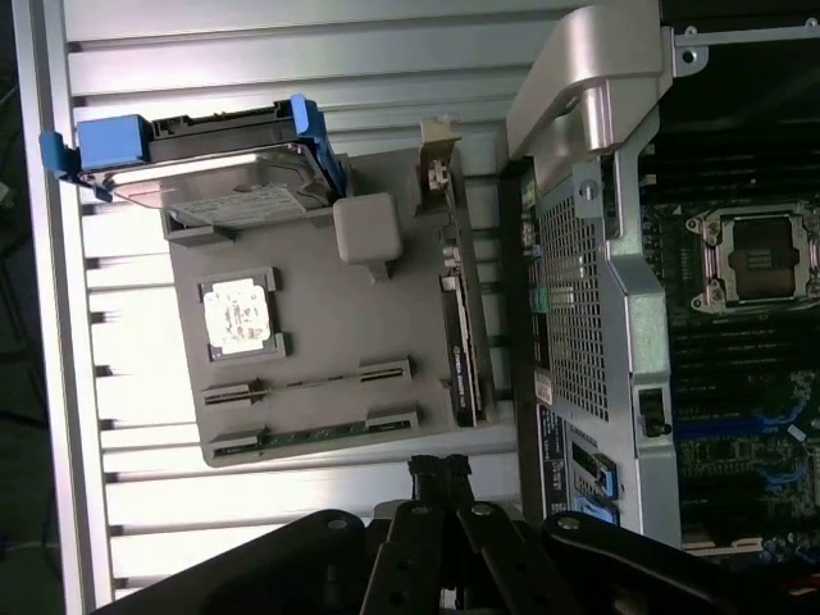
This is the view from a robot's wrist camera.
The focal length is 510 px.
How wide does the hand have to open to take the white label at (237,320)?
1: 20mm 2: 9mm 3: 43mm
3
Estimate the distance between the camera and the white label at (237,320).
1: 348mm 2: 196mm 3: 621mm 4: 1106mm
1
